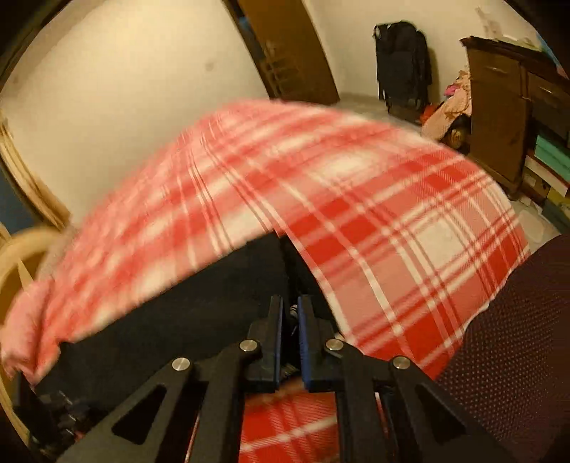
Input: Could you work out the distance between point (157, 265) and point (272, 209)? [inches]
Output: around 8.1 in
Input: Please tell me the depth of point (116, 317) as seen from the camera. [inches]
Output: around 10.4 in
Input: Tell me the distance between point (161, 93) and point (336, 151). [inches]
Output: around 86.4 in
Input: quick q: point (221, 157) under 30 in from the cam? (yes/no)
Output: yes
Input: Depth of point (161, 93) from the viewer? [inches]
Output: around 58.6 in
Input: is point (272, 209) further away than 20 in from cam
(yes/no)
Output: no
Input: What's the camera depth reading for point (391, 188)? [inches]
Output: around 8.9 in
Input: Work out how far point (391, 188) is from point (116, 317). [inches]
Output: around 17.4 in
